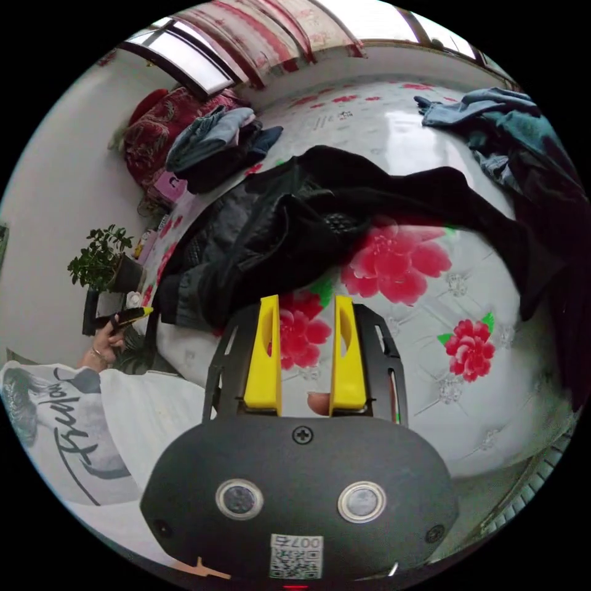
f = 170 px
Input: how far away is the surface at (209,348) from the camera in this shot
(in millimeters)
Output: 406 millimeters.
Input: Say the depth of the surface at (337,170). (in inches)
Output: 13.2 inches.
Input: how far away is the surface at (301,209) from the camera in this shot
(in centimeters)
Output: 29.0 centimeters.
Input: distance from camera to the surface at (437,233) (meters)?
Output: 0.240 meters.
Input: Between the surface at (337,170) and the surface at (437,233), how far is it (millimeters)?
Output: 263 millimeters.
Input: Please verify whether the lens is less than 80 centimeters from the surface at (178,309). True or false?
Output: True.
